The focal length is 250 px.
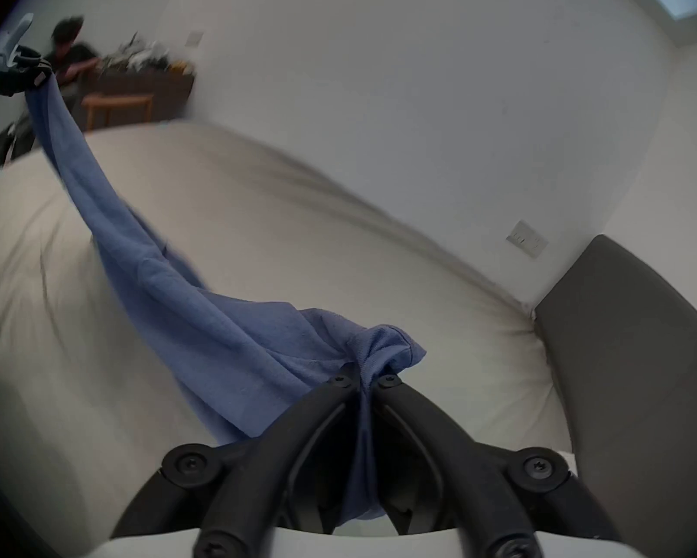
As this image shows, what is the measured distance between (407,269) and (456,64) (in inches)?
31.50

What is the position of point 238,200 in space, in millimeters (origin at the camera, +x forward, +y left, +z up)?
(623, 312, 214)

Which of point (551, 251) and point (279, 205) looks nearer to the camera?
point (279, 205)

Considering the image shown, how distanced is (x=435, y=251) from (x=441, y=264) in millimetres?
82

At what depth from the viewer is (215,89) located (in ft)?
3.180

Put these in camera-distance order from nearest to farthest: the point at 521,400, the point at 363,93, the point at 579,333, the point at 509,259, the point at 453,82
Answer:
the point at 521,400, the point at 579,333, the point at 453,82, the point at 363,93, the point at 509,259

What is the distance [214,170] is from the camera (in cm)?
68.9

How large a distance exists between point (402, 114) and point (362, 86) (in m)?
0.209

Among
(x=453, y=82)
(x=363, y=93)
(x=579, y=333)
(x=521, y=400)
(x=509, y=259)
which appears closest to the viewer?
(x=521, y=400)

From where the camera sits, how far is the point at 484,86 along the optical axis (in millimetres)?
622

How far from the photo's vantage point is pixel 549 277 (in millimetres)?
855

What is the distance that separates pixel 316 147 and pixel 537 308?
1225 millimetres

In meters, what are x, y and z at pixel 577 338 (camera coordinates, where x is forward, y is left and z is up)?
(0.579, -0.771, -0.224)

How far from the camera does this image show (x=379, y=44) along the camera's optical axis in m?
0.664

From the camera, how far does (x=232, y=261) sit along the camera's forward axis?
45.6 centimetres

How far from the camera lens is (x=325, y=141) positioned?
939 millimetres

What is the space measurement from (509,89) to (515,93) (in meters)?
0.027

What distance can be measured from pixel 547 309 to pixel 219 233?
119.5 centimetres

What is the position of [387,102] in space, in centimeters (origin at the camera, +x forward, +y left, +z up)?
(78.1, -14.0, 67.9)

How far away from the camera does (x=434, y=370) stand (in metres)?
0.457

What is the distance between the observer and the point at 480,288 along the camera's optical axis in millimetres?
855

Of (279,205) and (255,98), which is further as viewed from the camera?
(255,98)

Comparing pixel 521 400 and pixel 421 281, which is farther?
pixel 421 281
